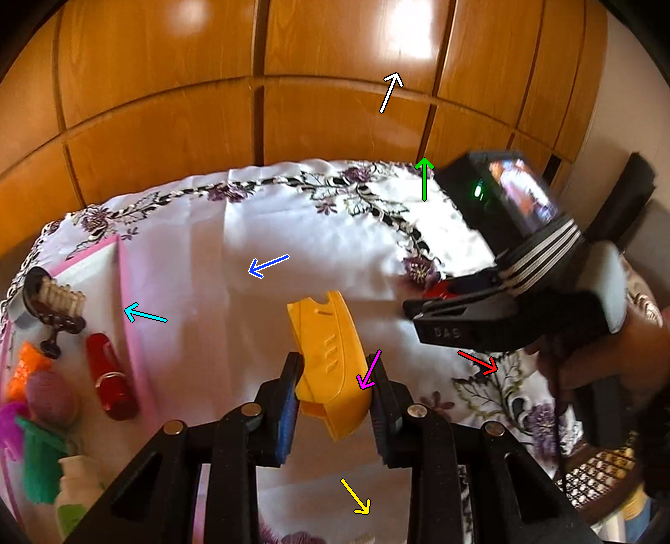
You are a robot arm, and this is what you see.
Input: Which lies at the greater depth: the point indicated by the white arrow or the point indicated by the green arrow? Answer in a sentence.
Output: Comparing how far the point indicated by the white arrow and the point indicated by the green arrow are from the camera, the farther is the point indicated by the green arrow.
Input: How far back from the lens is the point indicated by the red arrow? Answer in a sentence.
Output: From the viewpoint of this photo, the point indicated by the red arrow is 187 mm away.
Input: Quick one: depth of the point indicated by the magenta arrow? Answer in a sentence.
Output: Measured from the camera, the point indicated by the magenta arrow is 92 mm away.
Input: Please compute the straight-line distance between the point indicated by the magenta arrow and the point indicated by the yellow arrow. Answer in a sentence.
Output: Measured point to point, the point indicated by the magenta arrow and the point indicated by the yellow arrow are 97 mm apart.
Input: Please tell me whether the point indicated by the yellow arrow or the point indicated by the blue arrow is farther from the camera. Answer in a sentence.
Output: Of the point indicated by the yellow arrow and the point indicated by the blue arrow, the one with the larger depth is the point indicated by the blue arrow.
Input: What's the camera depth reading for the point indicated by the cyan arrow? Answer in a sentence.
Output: The point indicated by the cyan arrow appears at a camera distance of 151 mm.
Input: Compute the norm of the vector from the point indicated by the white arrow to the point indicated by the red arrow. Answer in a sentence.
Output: The estimated distance from the point indicated by the red arrow to the point indicated by the white arrow is 547 mm.
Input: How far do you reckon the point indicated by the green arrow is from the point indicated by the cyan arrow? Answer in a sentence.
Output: Measured point to point, the point indicated by the green arrow and the point indicated by the cyan arrow are 669 mm apart.
